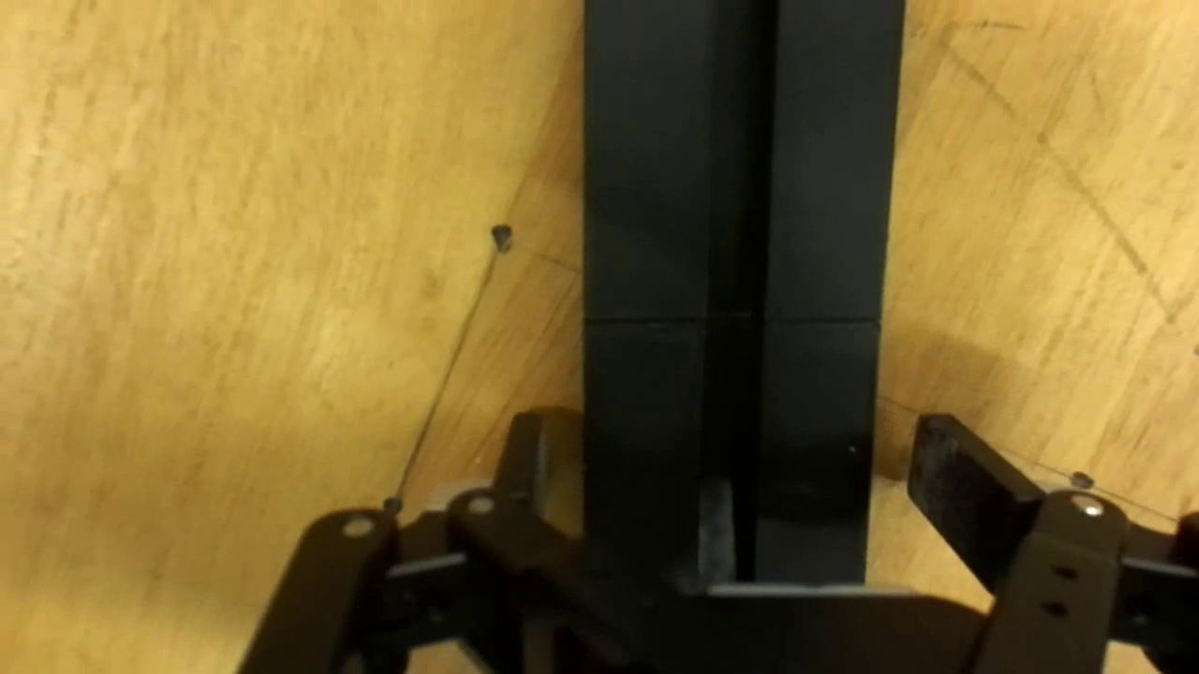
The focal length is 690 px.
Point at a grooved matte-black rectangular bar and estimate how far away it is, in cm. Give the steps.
Location: (838, 36)
Edge pixels: (773, 156), (891, 162)
Apparent size = √((891 - 773)² + (162 - 156)²) = 118 px
Real size ≈ 2.4 cm
Distance from the camera = focal length × real size / apparent size = 690 × 2.4 / 118 = 14.0 cm
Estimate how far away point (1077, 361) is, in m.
0.166
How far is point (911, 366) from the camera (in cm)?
16.4
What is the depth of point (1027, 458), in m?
0.169
